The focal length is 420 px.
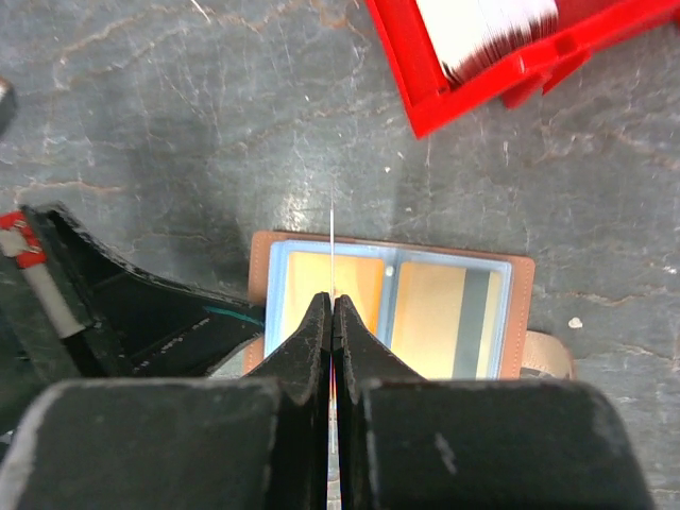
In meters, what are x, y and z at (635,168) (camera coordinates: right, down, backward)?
(0.158, -0.047, -0.219)

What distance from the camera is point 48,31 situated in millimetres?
264

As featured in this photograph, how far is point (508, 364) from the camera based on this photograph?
0.766ft

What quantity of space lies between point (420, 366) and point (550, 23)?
7.02 inches

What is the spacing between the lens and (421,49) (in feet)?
0.619

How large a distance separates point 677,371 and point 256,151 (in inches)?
10.54

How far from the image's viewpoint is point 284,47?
0.242 m

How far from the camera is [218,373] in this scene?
0.267 m

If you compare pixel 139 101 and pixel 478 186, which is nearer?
pixel 478 186

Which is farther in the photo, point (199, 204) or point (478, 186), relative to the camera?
point (199, 204)

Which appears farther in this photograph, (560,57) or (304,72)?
(304,72)

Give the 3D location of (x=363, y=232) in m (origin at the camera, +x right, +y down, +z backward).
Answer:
(0.015, -0.014, -0.245)

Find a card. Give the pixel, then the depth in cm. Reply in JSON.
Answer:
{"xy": [333, 250], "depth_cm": 23.1}

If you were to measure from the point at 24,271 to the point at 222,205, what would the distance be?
4.91 inches

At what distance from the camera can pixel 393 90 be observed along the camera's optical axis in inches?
9.23

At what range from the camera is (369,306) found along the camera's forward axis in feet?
0.775

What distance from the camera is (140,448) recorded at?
0.102 ft

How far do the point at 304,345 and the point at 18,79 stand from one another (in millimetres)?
299
